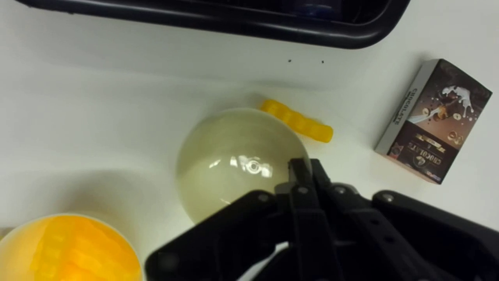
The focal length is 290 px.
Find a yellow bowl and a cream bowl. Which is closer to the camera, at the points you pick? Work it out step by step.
Yellow bowl: pixel (23, 246), depth ≈ 16.0 cm
Cream bowl: pixel (233, 180), depth ≈ 18.1 cm
Compare the depths: 16.0 < 18.1
Closer to the camera: yellow bowl
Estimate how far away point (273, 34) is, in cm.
16.8
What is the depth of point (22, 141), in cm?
18.0
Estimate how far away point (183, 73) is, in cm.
18.8
